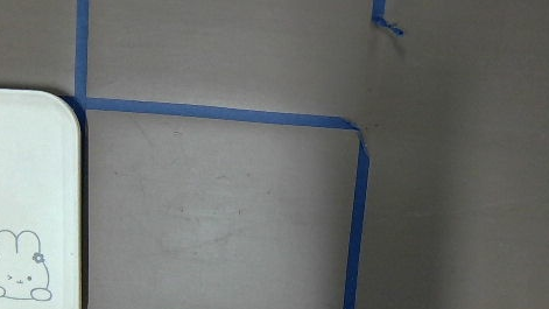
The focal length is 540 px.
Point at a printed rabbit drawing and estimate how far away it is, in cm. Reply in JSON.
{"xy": [16, 273], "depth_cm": 47.3}
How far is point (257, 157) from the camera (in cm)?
45.9
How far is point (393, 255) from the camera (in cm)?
47.1
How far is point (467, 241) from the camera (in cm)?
46.8
